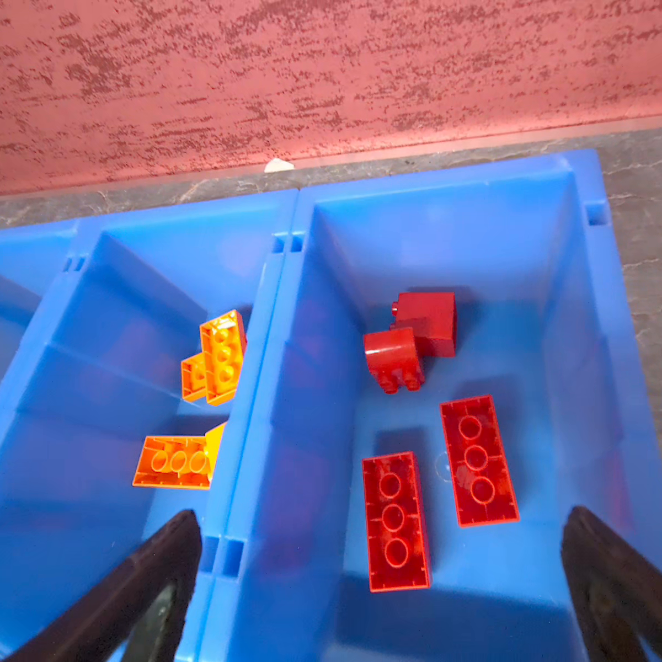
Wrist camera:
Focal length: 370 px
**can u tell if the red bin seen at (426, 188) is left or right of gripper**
The red bin seen at (426, 188)? right.

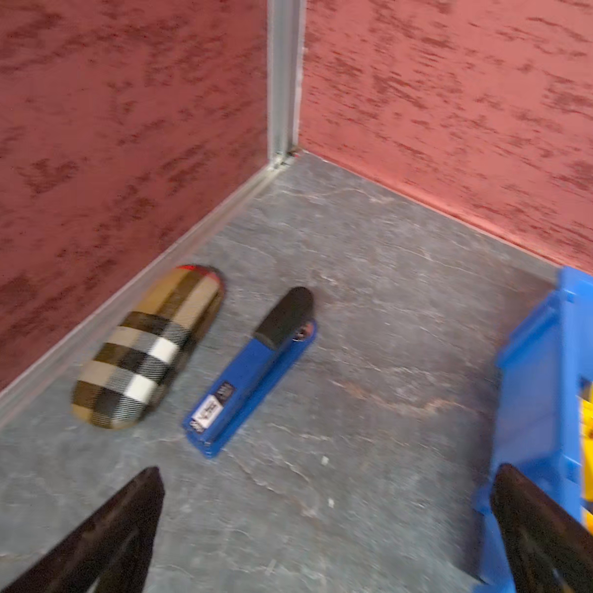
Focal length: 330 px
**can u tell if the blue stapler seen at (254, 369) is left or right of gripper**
The blue stapler seen at (254, 369)? left.

